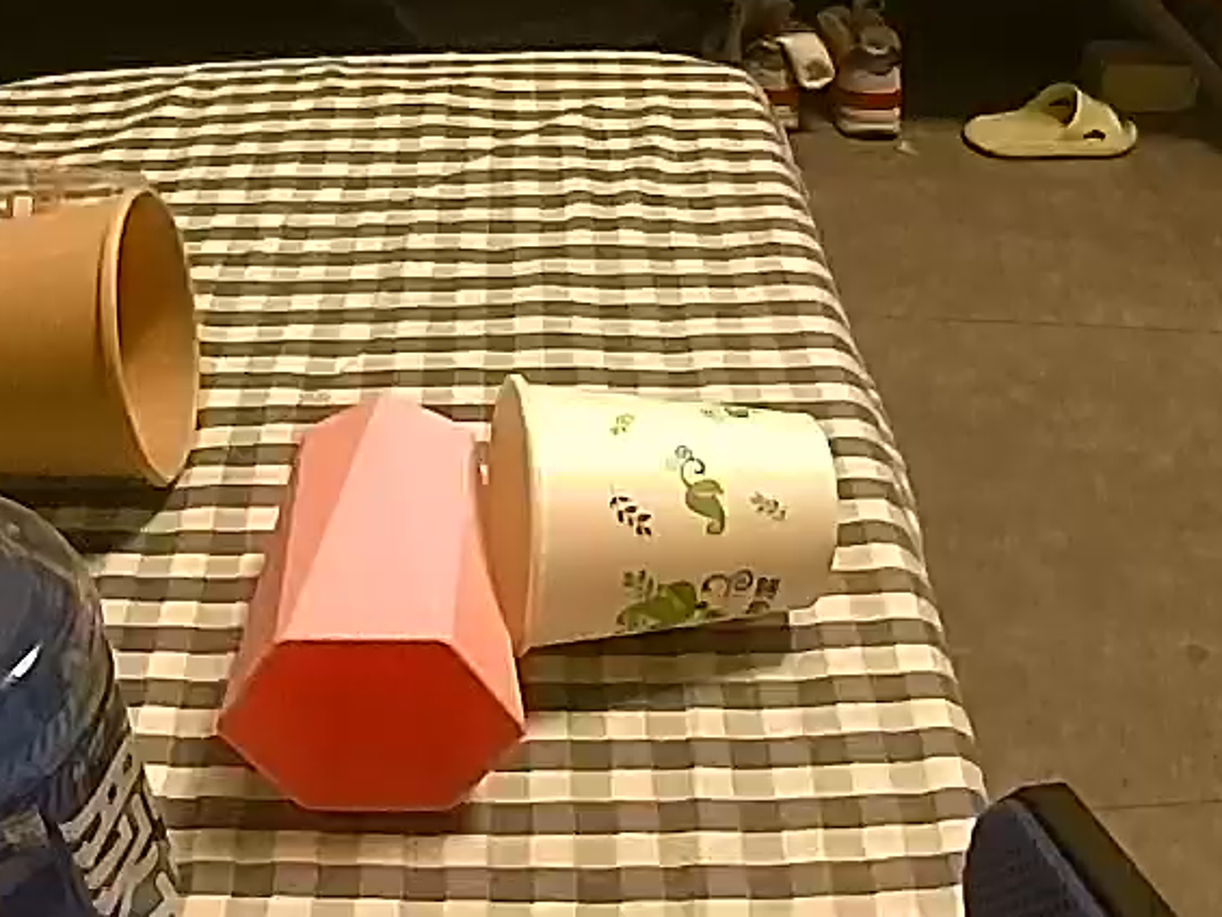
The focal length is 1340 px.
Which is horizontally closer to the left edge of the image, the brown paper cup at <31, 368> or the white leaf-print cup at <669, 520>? the brown paper cup
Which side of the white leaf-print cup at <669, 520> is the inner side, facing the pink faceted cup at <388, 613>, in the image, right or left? left
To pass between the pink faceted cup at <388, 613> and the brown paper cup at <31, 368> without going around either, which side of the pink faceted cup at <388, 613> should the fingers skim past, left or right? left
